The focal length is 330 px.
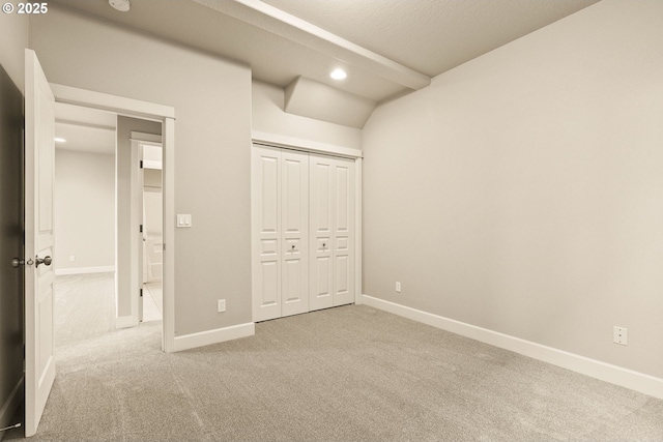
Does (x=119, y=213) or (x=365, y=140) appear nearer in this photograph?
(x=119, y=213)

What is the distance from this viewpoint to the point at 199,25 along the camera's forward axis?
2.66 meters

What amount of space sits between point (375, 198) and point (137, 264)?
2947 millimetres

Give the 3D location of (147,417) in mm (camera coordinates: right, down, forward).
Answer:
(-1067, 1143, 1919)

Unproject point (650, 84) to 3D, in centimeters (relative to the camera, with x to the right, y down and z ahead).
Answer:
(216, -93, 224)

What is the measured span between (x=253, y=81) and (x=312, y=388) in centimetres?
313

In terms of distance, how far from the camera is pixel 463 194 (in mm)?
3365

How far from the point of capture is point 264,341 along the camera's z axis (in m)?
3.15

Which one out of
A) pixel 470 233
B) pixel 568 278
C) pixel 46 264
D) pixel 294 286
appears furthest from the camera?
pixel 294 286

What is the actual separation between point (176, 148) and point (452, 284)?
9.78 feet

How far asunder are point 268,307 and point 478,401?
239cm

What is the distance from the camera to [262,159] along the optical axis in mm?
3781

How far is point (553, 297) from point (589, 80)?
1.71m

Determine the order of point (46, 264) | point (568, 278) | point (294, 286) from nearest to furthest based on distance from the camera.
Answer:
point (46, 264) → point (568, 278) → point (294, 286)

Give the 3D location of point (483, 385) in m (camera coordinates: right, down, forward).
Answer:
(1.06, 1.15, 2.30)

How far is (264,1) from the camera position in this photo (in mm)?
2436

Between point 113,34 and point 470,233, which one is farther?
point 470,233

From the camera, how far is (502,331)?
3033 mm

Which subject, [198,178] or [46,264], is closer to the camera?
[46,264]

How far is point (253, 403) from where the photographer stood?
2072 mm

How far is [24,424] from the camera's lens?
181 cm

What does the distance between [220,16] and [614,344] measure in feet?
12.5

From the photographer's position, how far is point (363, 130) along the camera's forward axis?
457 cm
